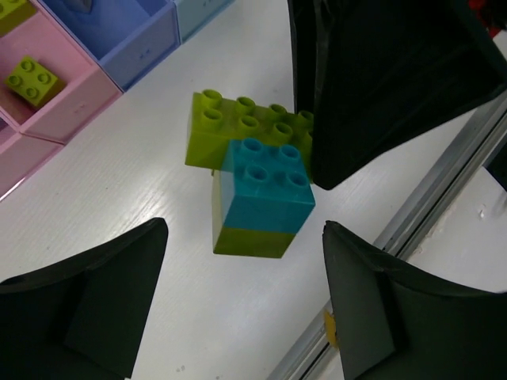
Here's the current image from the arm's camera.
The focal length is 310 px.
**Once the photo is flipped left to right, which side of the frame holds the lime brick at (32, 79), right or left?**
right

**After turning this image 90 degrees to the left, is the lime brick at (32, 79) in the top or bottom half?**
bottom

